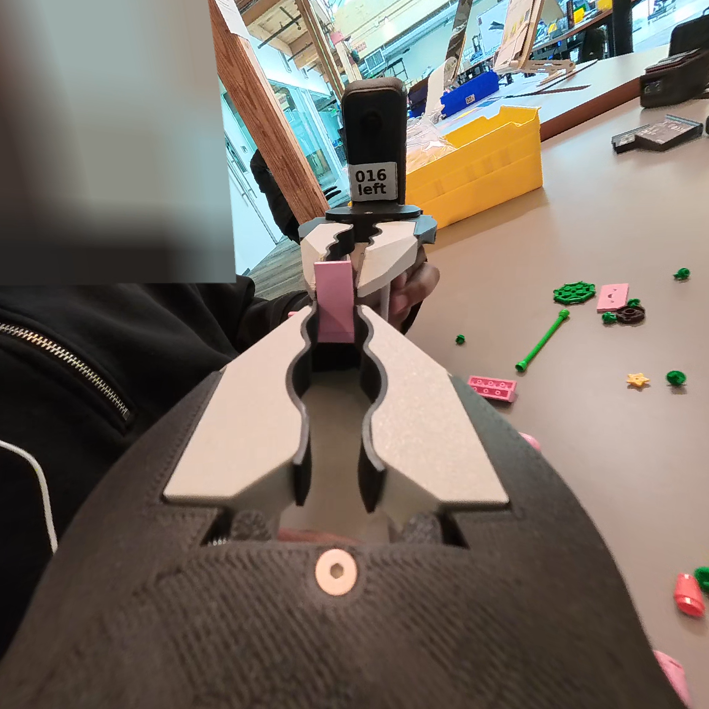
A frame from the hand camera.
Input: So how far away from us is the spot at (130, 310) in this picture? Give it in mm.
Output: roughly 258 mm
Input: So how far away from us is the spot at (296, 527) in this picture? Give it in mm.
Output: roughly 234 mm
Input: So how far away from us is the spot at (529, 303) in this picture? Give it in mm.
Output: roughly 308 mm
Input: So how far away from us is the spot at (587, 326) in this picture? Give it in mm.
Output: roughly 258 mm
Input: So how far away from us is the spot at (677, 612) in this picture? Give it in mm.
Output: roughly 135 mm
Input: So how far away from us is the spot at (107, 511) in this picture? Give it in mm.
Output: roughly 61 mm
